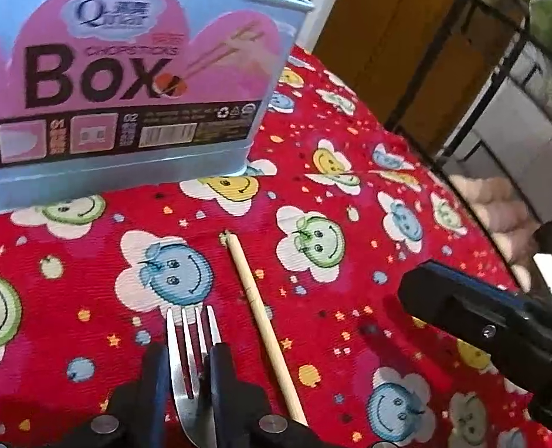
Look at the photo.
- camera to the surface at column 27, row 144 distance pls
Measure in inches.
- 4.4 inches
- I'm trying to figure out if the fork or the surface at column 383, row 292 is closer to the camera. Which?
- the fork
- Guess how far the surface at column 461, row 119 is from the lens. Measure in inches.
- 27.3 inches
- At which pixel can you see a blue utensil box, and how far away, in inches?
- column 59, row 53, 3.6 inches
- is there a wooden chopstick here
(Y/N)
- Y
